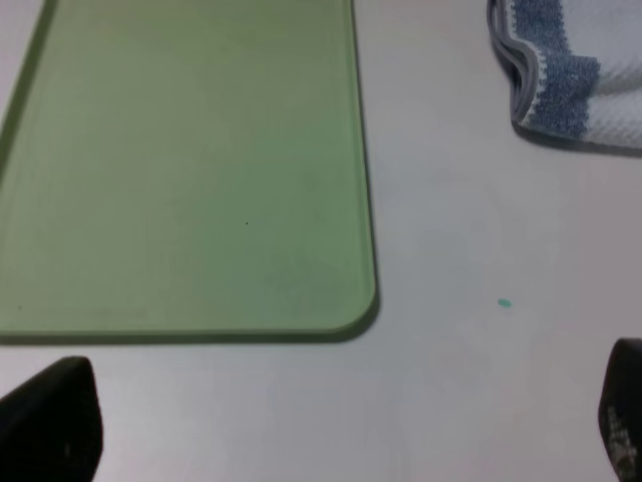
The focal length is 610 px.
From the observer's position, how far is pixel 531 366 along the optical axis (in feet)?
1.242

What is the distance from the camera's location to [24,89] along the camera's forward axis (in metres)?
0.481

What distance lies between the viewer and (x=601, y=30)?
0.531m

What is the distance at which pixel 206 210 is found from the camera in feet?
1.405

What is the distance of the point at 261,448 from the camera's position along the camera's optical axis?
34.3cm

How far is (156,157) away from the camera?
0.452 meters

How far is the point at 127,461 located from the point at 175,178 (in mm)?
196

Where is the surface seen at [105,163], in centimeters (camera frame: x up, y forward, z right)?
(5.5, 44.6, -15.5)

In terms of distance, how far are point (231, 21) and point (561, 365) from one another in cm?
38.6

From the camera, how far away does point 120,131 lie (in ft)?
1.522

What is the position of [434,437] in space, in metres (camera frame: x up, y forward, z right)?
(-0.113, 0.352, 0.066)

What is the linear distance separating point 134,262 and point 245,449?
0.468 ft

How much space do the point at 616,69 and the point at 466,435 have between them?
310mm

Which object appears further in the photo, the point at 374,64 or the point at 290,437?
the point at 374,64

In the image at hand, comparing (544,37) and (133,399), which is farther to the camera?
(544,37)

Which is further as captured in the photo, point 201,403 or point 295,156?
point 295,156

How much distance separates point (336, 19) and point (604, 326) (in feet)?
1.114

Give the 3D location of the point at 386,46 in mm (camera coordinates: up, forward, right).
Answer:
(168, 534, 58)

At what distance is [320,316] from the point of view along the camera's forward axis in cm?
38.8

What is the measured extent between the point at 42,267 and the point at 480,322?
284 mm

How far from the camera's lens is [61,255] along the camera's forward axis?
40.3cm
